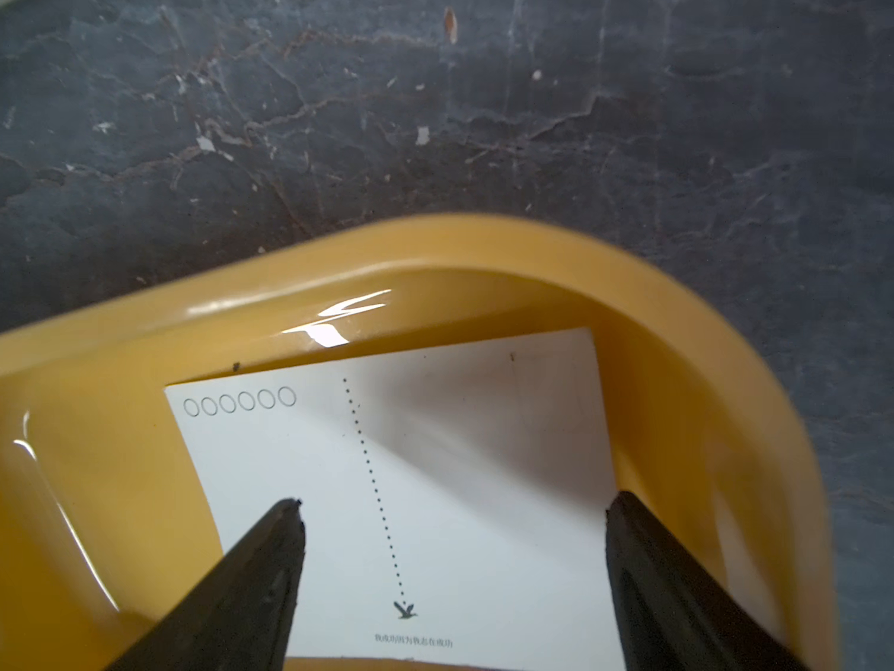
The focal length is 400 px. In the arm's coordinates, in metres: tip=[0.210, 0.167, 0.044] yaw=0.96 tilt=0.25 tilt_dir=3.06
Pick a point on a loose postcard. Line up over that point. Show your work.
Loose postcard: pixel (443, 452)
Spot straight below the gripper: (463, 456)
Offset right in the image ≈ -0.006 m
Offset up in the image ≈ 0.000 m
Image right, in the arm's axes = (cos(yaw), sin(yaw)) = (cos(0.96), sin(0.96)) = (0.574, 0.819)
Image up, in the arm's axes = (-sin(yaw), cos(yaw)) = (-0.819, 0.574)
Move = offset right · image right + offset up · image up = -0.006 · (0.574, 0.819) + 0.000 · (-0.819, 0.574) = (-0.003, -0.005) m
Goal = tip + move = (0.210, 0.167) + (-0.003, -0.005) = (0.207, 0.162) m
Distance to move = √((-0.003)² + (-0.005)²) = 0.006 m
Lined up to begin with (within 0.02 m)? 0.006 < 0.02, so yes
